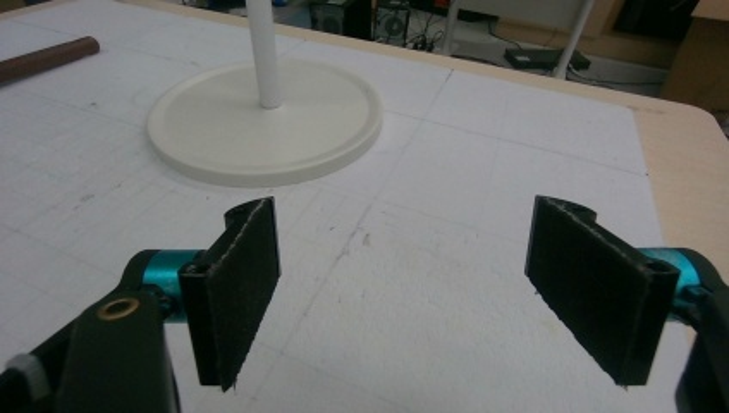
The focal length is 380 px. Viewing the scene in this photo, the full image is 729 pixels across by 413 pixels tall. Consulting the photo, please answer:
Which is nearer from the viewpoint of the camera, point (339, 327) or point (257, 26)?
point (339, 327)

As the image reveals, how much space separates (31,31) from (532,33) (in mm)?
2546

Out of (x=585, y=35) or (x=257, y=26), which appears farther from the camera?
(x=585, y=35)

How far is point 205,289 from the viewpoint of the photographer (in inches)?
2.58

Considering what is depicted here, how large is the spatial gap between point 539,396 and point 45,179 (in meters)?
0.349

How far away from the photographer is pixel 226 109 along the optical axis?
33.5 cm

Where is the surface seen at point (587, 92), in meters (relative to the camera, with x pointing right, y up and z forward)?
(0.260, 0.133, 0.433)

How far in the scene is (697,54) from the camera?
1.641 m

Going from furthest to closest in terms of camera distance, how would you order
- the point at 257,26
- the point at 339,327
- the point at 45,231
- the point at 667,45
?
the point at 667,45
the point at 257,26
the point at 45,231
the point at 339,327

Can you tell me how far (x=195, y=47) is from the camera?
0.464 metres

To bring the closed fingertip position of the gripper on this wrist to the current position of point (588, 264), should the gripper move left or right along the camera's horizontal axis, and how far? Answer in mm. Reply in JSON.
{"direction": "right", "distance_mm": 40}

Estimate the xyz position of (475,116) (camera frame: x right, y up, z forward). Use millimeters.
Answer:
(109, 88, 368)

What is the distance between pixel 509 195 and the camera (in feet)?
0.927

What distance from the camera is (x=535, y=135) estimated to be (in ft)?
1.143

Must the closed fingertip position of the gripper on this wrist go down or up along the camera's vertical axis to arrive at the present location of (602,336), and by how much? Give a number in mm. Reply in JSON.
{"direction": "down", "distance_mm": 21}

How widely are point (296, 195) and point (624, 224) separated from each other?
9.31 inches

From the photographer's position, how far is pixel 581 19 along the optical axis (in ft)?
5.434

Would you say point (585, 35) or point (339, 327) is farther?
point (585, 35)

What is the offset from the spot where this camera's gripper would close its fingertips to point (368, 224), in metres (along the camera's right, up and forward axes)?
(-0.006, -0.006, 0.142)

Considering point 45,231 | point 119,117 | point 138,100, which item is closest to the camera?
point 45,231

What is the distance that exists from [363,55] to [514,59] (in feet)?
6.462

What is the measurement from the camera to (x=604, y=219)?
0.881ft

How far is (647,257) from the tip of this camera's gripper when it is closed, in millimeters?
62

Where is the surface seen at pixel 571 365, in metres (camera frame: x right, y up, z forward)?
(0.105, -0.081, 0.188)

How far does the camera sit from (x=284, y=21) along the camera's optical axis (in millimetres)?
2565

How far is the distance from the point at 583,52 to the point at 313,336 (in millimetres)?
2675

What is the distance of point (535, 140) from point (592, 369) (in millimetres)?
214
